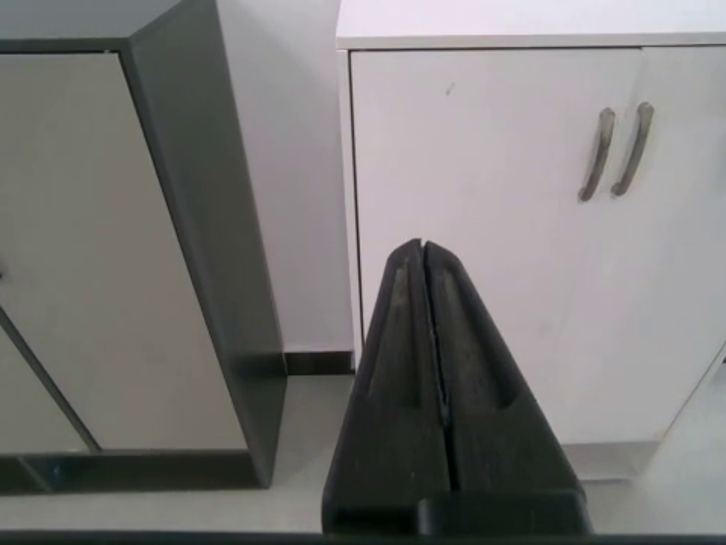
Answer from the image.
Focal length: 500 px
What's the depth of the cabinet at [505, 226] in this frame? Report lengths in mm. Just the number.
497
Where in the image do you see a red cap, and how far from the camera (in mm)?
Not in frame
